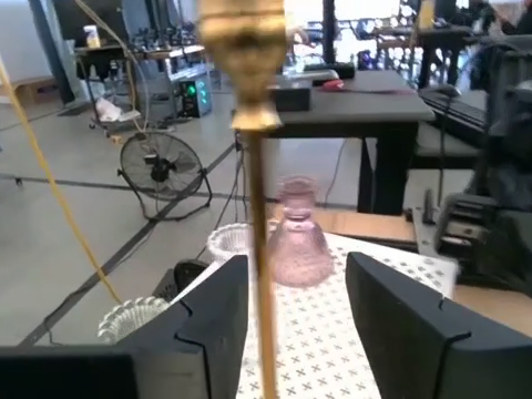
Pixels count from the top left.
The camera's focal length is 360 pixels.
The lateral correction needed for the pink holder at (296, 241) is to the right.
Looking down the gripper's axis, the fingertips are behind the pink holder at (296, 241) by 19.9 centimeters.
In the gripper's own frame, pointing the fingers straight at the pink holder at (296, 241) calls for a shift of 2.1 centimeters right and 8.8 centimeters down.
